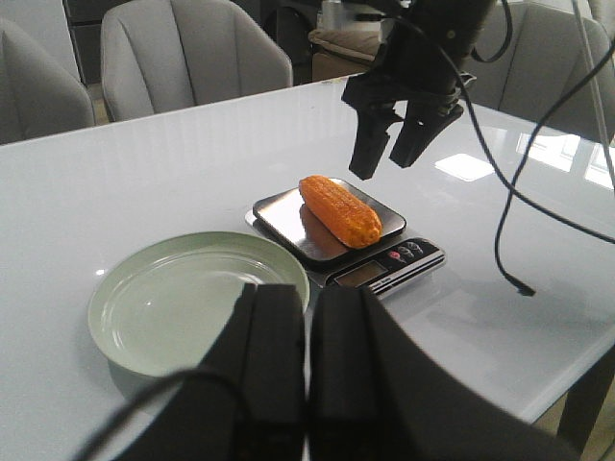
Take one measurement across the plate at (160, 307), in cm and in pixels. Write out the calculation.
Actual size ≈ 19.5 cm
Opposite edges: (97, 344), (283, 248)
Size in pixels = √((283 − 97)² + (344 − 248)²) = 209 px
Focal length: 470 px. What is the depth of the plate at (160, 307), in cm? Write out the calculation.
Distance from the camera = focal length × actual size / size in pixels = 470 × 19.5 / 209 = 43.9 cm
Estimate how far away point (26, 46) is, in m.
0.970
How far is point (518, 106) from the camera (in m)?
1.145
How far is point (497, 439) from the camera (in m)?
0.060
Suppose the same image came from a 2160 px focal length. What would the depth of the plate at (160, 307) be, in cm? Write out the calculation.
Distance from the camera = focal length × actual size / size in pixels = 2160 × 19.5 / 209 = 201.5 cm
